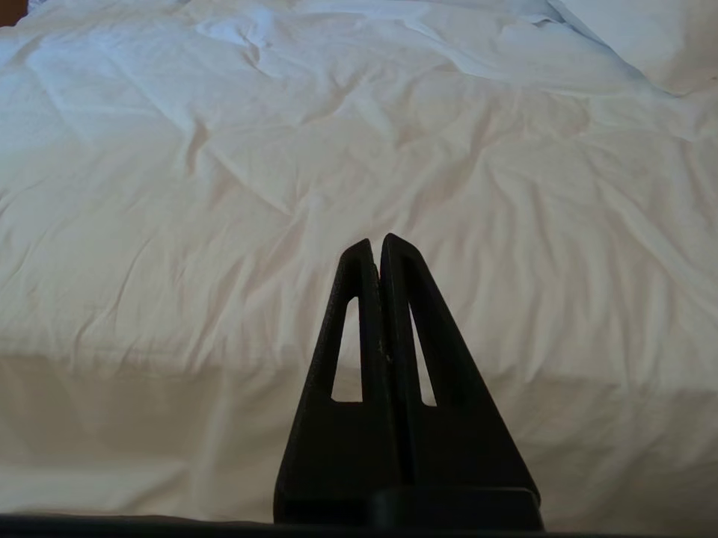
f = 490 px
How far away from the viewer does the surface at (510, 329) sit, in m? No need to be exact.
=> 0.36 metres
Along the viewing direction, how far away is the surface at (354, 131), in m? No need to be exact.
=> 0.55 metres
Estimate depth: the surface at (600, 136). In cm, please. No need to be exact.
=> 54 centimetres
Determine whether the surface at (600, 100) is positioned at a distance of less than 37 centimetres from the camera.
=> no
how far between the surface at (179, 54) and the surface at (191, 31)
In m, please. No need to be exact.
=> 0.11 metres
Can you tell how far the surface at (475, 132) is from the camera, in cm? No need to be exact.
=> 55 centimetres
